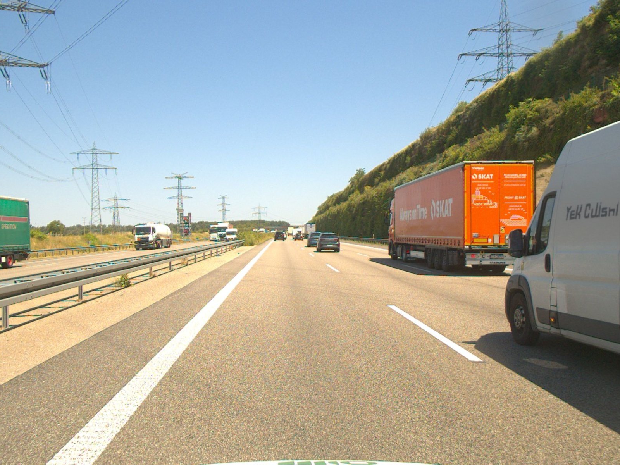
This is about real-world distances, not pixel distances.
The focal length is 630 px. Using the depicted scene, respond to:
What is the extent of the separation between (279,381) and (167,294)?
30.8ft

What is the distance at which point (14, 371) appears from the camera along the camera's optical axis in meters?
6.84

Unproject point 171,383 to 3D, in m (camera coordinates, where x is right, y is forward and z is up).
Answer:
(-1.41, 6.33, -1.46)

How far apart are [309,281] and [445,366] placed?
12.8 meters

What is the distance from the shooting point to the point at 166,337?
29.9 feet

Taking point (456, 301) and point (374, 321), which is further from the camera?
point (456, 301)

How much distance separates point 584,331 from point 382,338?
9.93 feet

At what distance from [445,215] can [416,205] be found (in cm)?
548

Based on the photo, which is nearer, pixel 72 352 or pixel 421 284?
pixel 72 352

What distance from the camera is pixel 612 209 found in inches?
257

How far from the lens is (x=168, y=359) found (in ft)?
24.8

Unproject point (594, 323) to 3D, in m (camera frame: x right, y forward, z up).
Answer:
(3.10, 6.90, -0.94)

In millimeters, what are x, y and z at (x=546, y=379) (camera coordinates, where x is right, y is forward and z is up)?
(2512, 6703, -1485)

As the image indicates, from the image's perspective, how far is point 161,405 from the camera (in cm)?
567

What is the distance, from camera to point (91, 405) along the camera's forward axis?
545 cm

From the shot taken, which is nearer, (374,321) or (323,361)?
(323,361)

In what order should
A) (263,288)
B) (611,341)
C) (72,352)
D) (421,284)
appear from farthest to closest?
1. (421,284)
2. (263,288)
3. (72,352)
4. (611,341)

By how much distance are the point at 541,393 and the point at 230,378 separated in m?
3.12

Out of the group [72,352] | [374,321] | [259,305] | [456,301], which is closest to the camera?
[72,352]

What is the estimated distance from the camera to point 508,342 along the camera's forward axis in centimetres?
893

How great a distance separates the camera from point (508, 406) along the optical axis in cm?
561

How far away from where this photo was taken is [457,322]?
35.8 feet

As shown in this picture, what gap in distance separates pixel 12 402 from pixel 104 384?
3.10 feet
